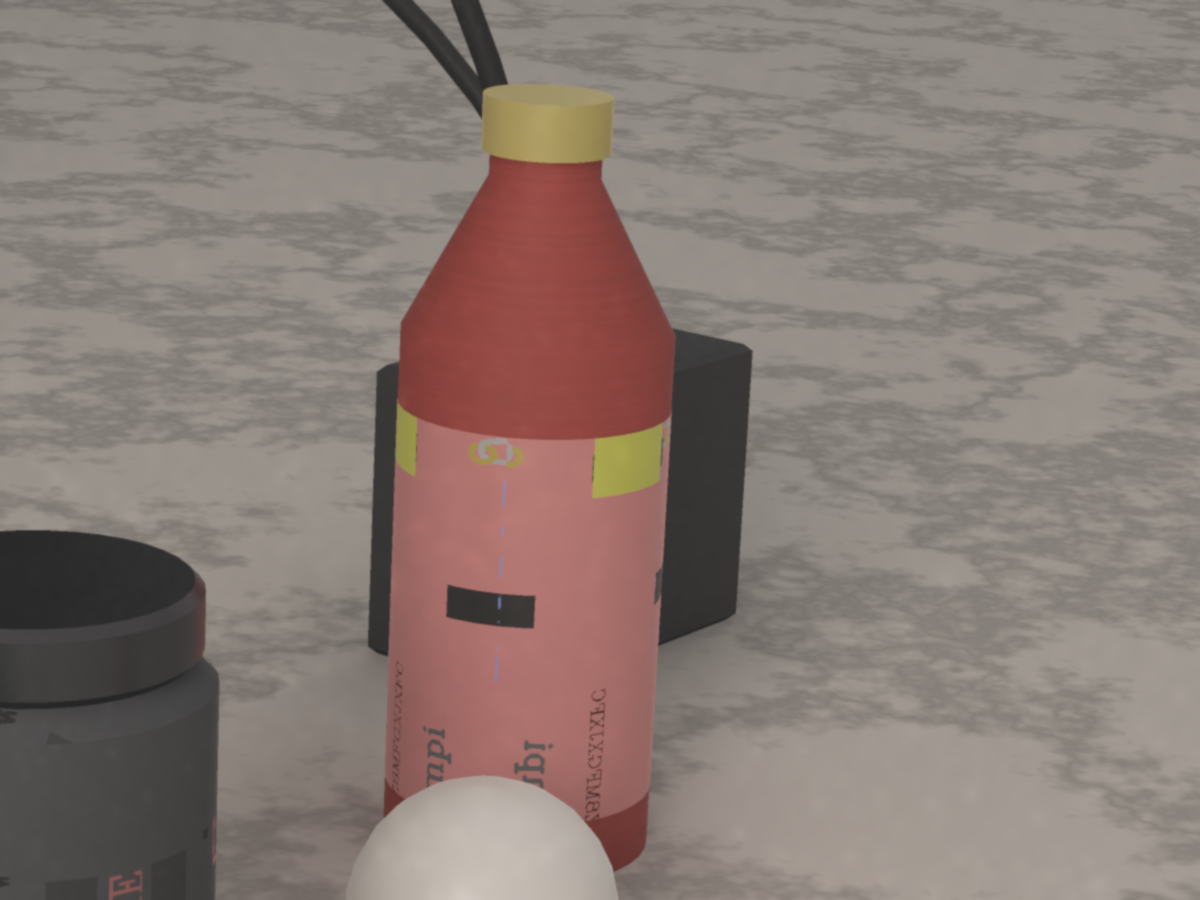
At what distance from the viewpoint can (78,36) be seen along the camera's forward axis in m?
2.00

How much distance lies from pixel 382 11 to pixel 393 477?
1306mm

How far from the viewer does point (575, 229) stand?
0.74 metres

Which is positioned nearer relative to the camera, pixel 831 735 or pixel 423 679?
pixel 423 679

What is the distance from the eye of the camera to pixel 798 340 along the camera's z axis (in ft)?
4.31

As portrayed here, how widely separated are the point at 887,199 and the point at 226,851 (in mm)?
898

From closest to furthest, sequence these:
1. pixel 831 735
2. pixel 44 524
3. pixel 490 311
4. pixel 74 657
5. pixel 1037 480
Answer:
pixel 74 657, pixel 490 311, pixel 831 735, pixel 44 524, pixel 1037 480

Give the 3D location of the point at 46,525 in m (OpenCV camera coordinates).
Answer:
(-0.172, 0.024, 1.021)

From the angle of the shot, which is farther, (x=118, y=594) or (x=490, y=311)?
(x=490, y=311)

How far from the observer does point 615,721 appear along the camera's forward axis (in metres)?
0.76

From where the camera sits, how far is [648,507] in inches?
29.79

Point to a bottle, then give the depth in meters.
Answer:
(532, 484), 0.739 meters

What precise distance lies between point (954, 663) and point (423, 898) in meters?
0.32

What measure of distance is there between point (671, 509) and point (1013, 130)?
3.127 ft

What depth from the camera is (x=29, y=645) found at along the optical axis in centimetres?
57.9

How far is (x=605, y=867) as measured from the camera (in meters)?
0.67

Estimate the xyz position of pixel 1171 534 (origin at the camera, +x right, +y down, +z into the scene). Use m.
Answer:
(0.187, 0.028, 1.074)

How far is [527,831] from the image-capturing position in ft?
2.16
